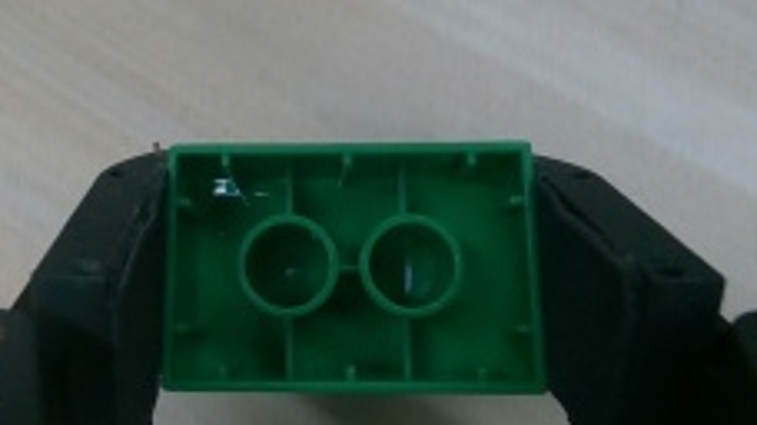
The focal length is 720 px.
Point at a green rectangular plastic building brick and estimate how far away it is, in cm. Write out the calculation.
Pixel: (353, 287)
Endpoints: (353, 147), (353, 390)
Span in the image = 390 − 147 = 243 px
Real span ≈ 2.9 cm
Distance = focal length × real span / span in the image = 720 × 2.9 / 243 = 8.6 cm
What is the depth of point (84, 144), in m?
0.149
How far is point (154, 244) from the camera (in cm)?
8.3
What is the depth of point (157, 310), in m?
0.085
